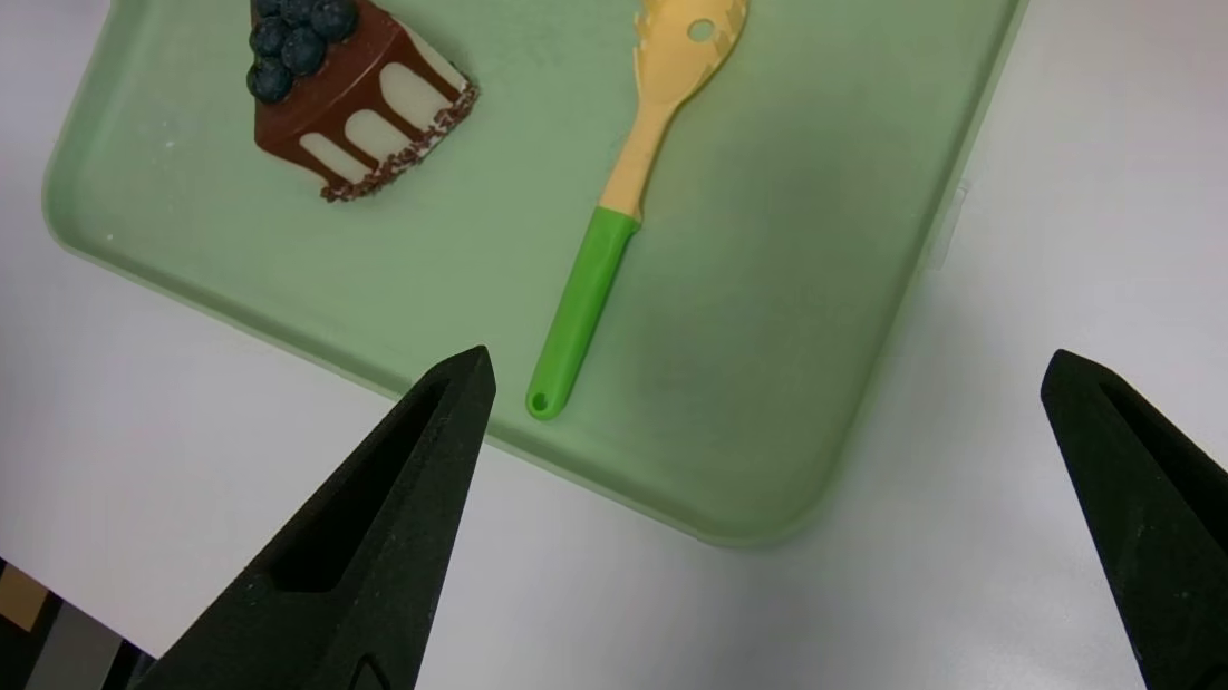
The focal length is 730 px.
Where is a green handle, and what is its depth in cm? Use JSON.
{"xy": [610, 226], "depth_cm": 25.1}
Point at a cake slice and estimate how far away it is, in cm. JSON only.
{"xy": [363, 96], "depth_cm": 25.3}
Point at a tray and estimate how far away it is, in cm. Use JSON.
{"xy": [818, 143], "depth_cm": 24.9}
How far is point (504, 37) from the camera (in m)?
0.286
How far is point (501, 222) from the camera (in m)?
0.278
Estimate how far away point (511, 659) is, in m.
0.258
